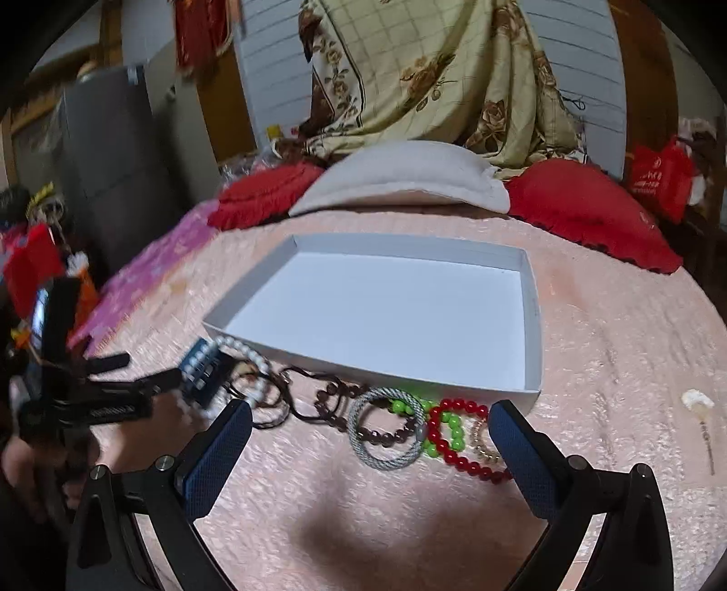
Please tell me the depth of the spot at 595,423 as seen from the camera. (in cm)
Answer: Around 15.5 centimetres.
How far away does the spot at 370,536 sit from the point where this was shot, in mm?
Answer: Around 138 millimetres.
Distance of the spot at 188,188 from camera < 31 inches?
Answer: No.
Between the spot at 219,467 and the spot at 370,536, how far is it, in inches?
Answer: Around 4.6 inches.
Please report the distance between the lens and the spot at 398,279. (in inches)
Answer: Around 13.1 inches.
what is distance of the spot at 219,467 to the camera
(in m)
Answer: Around 0.075 metres.
